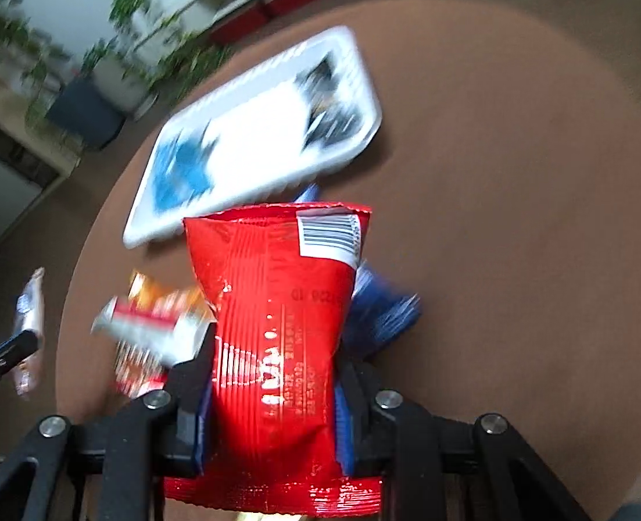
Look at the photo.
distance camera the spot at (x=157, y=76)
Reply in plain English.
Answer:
It's roughly 185.2 centimeters from the lens.
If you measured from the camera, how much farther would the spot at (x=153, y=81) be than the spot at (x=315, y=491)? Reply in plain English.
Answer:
By about 179.8 centimeters.
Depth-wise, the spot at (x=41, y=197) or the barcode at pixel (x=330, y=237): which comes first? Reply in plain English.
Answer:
That would be the barcode at pixel (x=330, y=237).
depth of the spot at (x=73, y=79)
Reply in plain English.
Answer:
Looks like 175.0 centimeters.
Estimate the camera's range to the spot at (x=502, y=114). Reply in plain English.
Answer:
I'd say 22.3 centimeters.
